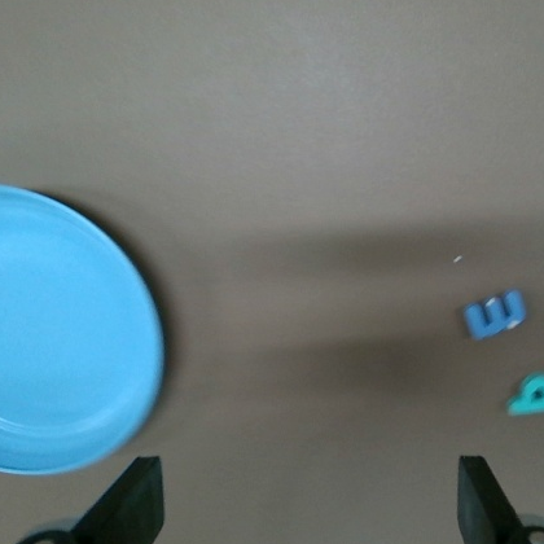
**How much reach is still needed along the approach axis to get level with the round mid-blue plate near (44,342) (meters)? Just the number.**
0.180

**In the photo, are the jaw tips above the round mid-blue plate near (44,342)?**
nope

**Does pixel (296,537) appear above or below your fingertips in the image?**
below

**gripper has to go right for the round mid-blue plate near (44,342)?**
nope

